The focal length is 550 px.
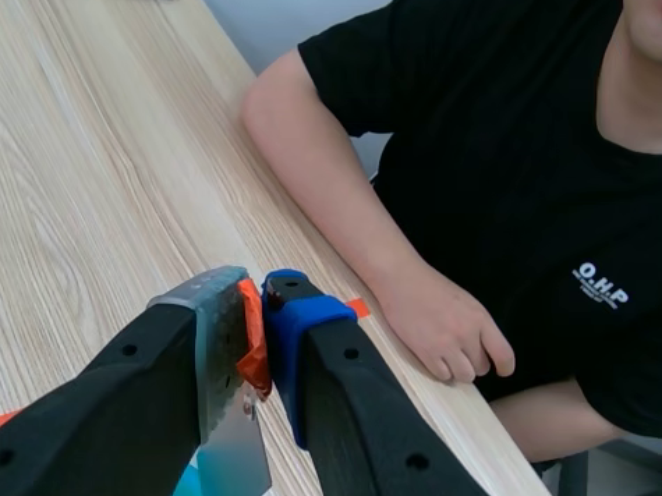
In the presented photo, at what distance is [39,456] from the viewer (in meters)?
0.060

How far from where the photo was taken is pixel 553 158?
1.741 ft

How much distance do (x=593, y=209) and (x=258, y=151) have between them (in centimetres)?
34.5

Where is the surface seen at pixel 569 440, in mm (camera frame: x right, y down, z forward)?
(278, 225, 631)

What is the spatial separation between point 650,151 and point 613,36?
0.105 meters

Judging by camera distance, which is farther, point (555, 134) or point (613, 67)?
point (555, 134)

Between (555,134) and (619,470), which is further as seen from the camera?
(619,470)

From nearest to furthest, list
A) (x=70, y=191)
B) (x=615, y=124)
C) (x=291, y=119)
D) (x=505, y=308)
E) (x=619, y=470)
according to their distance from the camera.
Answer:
1. (x=70, y=191)
2. (x=615, y=124)
3. (x=291, y=119)
4. (x=505, y=308)
5. (x=619, y=470)

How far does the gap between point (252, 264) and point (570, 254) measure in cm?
31.3

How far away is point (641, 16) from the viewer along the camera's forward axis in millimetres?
416

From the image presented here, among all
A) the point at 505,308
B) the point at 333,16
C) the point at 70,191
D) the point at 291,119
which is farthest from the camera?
the point at 333,16

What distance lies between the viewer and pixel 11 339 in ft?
1.193

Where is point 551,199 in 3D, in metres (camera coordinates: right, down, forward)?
(0.214, -0.046, 0.541)

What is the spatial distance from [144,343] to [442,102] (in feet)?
1.742

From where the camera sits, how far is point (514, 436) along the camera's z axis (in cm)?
66.0

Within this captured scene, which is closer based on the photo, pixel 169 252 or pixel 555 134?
pixel 169 252

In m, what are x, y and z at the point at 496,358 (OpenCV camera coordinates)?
(0.155, 0.104, 0.513)

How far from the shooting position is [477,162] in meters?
0.567

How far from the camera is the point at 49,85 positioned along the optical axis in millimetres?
527

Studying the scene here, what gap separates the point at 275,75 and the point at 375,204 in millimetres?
174

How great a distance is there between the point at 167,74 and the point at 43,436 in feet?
2.025

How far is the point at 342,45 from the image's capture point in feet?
1.871

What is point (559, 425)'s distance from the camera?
62.7cm
